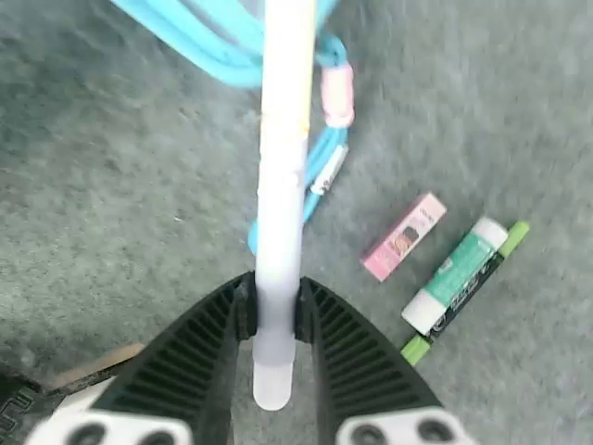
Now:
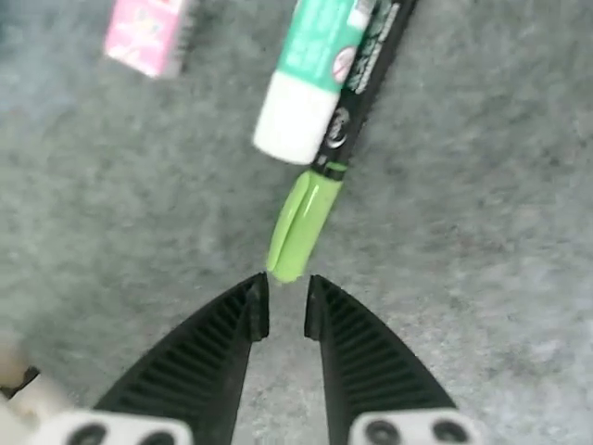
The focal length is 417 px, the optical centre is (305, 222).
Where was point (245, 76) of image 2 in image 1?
[402, 284]
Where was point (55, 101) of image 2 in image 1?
[314, 268]
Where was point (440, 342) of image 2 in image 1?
out of view
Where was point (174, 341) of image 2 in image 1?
on the gripper
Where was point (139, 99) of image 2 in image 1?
[352, 279]
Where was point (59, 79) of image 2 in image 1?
[322, 260]
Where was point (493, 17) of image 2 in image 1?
[508, 293]
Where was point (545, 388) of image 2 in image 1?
out of view
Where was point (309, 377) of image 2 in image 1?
out of view
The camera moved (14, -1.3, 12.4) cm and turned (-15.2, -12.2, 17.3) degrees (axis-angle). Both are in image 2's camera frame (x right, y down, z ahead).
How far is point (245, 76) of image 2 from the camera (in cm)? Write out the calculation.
Same point in image 1: (402, 284)
Lens distortion: small
Corrected for the turn = (402, 284) rotated by (15.2, 12.2, -17.3) degrees = (500, 126)
Parallax in x = 500 − 245 = 255 px
Pixels from centre = 500 − 305 = 195 px
Depth = (focal length × move right − pixels from centre × move ahead) / parallax = (417 × 14 − 195 × 12.4) / 255 = (5838 − 2418) / 255 = 3420 / 255 = 13.4 cm
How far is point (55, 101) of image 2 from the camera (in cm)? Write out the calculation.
Same point in image 1: (314, 268)
Lens distortion: small
Corrected for the turn = (314, 268) rotated by (15.2, 12.2, -17.3) degrees = (401, 139)
Parallax in x = 401 − 55 = 346 px
Pixels from centre = 401 − 305 = 96 px
Depth = (focal length × move right − pixels from centre × move ahead) / parallax = (417 × 14 − 96 × 12.4) / 346 = (5838 − 1190.4) / 346 = 4647.6 / 346 = 13.4 cm
